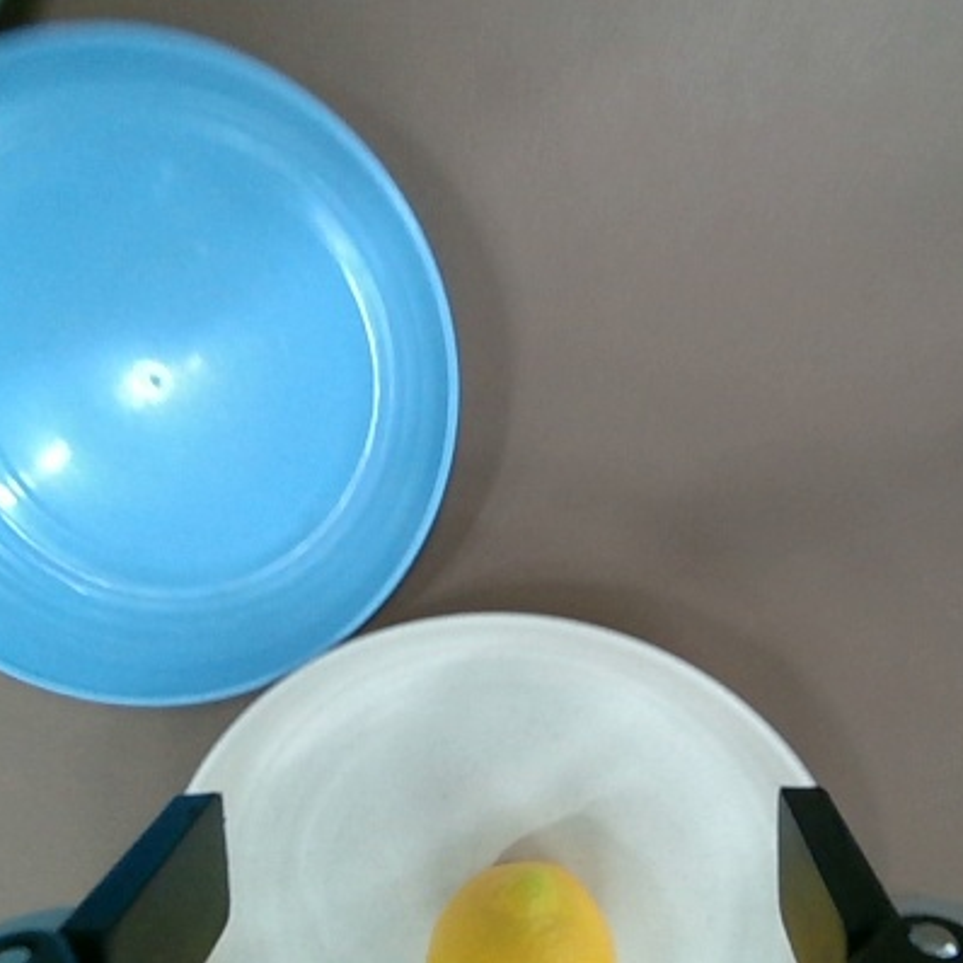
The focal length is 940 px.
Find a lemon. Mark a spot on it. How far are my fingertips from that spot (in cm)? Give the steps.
Where the fingertips would meet: at (503, 806), depth ≈ 16.4 cm
Lemon: at (523, 961), depth ≈ 24.5 cm
Forward = object depth − fingertip depth = 24.5 − 16.4 = 8.1 cm
Right of the fingertips ≈ 0.0 cm
Down from the fingertips ≈ 7.1 cm
Total distance = √(forward² + right² + down²) = √(8.1² + 0.0² + 7.1²) = 10.8 cm
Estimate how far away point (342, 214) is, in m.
0.267
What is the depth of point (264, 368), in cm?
27.8
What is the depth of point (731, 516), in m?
0.293
